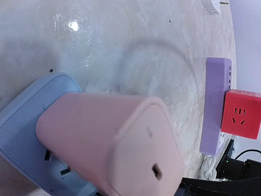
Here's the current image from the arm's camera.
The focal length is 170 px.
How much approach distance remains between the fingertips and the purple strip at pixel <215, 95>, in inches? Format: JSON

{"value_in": 5.8}

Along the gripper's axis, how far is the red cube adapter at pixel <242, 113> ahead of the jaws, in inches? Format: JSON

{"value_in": 4.2}

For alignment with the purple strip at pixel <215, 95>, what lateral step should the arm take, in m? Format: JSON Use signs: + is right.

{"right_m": 0.138}

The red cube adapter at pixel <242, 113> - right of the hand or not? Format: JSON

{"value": true}

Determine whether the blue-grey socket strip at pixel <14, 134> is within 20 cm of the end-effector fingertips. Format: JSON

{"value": true}

